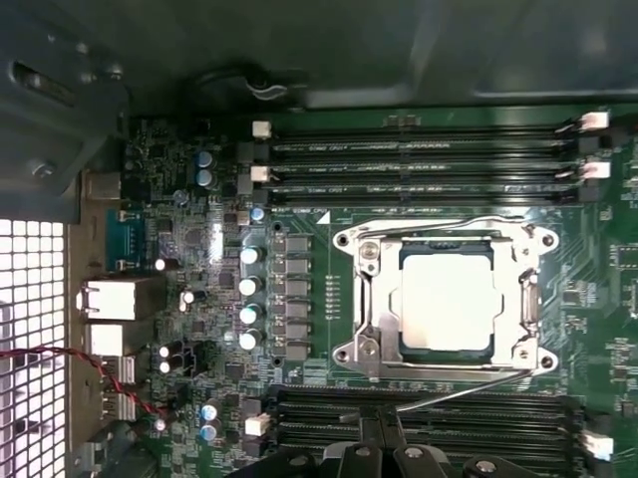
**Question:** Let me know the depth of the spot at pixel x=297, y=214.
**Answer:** 19.3 centimeters

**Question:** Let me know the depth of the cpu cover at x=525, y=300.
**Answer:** 17.6 centimeters

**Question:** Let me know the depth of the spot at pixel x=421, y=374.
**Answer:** 18.5 centimeters

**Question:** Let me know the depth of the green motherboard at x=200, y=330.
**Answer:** 19.7 centimeters

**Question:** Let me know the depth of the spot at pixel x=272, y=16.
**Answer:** 12.0 centimeters

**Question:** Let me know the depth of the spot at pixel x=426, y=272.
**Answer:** 17.8 centimeters

